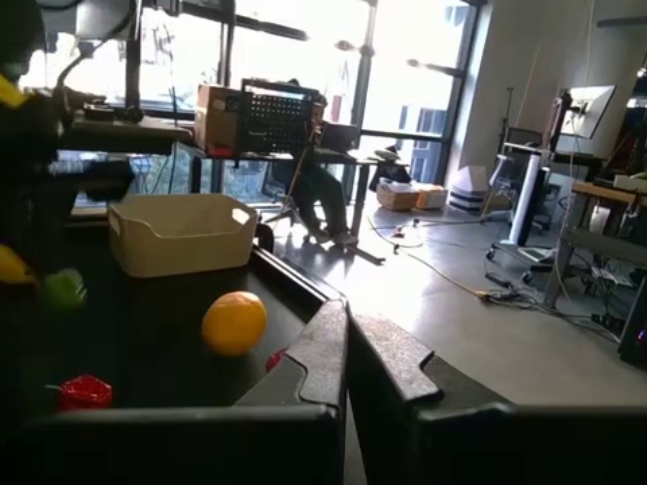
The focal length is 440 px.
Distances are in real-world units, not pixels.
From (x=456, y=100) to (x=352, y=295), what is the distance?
3.378 metres

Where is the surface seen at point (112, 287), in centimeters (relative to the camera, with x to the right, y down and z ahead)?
(-25.6, 5.5, 52.1)

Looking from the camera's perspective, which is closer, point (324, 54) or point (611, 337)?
point (611, 337)

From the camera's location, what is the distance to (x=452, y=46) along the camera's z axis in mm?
4718

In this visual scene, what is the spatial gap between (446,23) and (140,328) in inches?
195.48

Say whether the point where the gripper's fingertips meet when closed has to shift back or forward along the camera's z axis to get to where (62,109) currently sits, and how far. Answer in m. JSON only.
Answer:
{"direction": "forward", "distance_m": 0.215}

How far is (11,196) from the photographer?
0.323m

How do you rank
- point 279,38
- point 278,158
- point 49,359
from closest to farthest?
1. point 49,359
2. point 278,158
3. point 279,38

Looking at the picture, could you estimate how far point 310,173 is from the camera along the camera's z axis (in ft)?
10.134

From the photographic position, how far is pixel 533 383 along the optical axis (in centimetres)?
197.1

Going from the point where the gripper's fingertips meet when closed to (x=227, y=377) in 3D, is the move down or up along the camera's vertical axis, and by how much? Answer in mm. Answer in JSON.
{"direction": "down", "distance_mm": 102}

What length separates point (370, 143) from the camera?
4518 millimetres

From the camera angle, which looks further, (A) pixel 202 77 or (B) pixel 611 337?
(A) pixel 202 77

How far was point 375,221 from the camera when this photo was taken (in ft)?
14.372

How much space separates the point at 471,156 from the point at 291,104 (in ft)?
10.681

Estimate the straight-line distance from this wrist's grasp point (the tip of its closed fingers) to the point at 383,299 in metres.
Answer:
2.573

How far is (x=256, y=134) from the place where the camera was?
238.8cm

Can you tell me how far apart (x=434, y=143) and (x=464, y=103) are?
0.535 metres

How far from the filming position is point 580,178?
2899 millimetres

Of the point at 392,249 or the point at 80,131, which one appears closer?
the point at 80,131

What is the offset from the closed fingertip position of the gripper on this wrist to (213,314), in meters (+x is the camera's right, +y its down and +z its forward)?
(-0.109, 0.048, 0.291)

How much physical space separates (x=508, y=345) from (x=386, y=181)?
279.9 centimetres

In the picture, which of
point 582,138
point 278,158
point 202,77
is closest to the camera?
point 278,158

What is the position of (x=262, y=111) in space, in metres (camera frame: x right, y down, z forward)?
(-0.332, -0.710, 2.352)

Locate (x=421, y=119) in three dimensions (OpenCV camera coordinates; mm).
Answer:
(1070, -1354, 4825)

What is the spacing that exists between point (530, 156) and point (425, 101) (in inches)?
52.21

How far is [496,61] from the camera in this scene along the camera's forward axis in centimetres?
480.0
